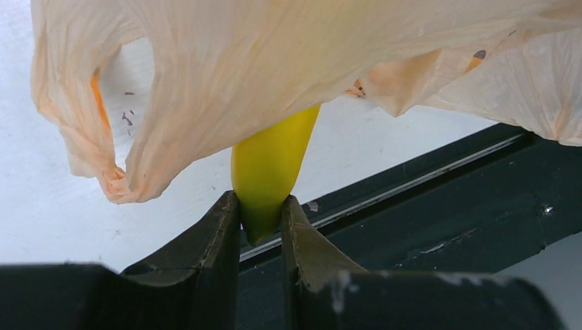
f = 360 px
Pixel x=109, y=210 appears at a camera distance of 238 millimeters.
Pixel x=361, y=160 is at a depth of 276 millimeters.
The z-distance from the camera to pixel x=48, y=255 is 240 millimeters.
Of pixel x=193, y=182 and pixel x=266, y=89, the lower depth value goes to pixel x=266, y=89.
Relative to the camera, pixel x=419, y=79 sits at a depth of 217 millimeters.
